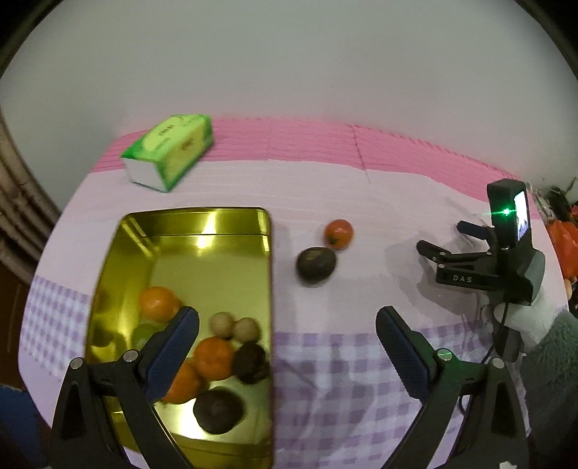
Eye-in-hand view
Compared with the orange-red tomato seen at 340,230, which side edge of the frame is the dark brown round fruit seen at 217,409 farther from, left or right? Right
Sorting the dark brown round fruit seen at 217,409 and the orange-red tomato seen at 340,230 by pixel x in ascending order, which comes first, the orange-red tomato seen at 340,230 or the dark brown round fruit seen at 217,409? The dark brown round fruit
